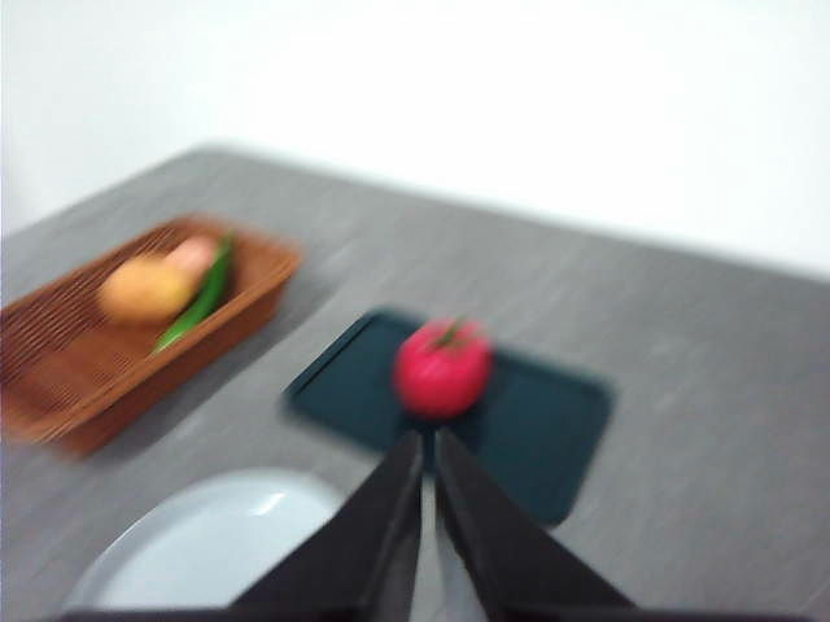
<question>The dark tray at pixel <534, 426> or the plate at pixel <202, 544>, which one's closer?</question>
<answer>the plate</answer>
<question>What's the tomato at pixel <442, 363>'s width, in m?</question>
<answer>0.080 m</answer>
